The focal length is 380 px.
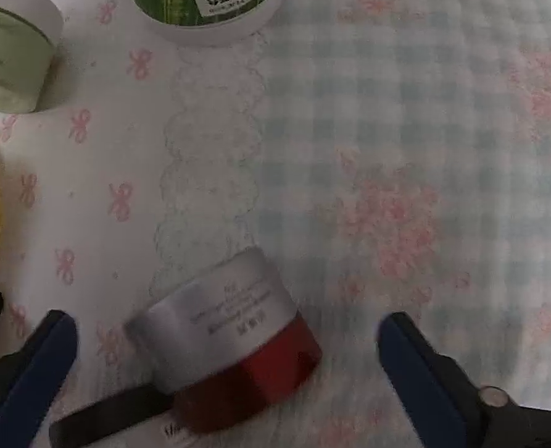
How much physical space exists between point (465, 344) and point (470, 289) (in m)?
0.02

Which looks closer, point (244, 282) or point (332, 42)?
point (244, 282)

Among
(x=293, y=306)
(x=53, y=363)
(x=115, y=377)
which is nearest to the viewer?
(x=53, y=363)

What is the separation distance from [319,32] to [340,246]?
8.2 cm

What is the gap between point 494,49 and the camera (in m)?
0.13

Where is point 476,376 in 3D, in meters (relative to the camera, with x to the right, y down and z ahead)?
(0.078, 0.057, 0.121)

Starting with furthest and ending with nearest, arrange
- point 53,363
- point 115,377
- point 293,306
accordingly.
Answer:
point 115,377 > point 293,306 > point 53,363

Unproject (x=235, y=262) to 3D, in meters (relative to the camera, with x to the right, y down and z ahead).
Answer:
(-0.010, 0.010, 0.095)

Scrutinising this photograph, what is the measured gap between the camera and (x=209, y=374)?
0.282 feet

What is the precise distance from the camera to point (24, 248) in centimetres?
13.0

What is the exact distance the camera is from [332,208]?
5.05 inches

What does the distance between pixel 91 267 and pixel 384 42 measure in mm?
142

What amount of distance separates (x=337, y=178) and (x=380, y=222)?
21mm

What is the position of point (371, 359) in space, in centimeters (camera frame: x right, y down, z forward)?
(3.4, 4.7, 12.3)

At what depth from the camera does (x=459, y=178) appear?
12.7 cm

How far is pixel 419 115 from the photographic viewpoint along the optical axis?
0.13 meters

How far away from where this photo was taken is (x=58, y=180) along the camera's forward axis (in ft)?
0.43

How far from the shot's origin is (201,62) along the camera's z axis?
0.13m

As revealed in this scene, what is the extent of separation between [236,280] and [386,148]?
0.07 m

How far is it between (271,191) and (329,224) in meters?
0.02

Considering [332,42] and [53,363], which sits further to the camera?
[332,42]

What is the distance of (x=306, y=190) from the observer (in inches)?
5.09
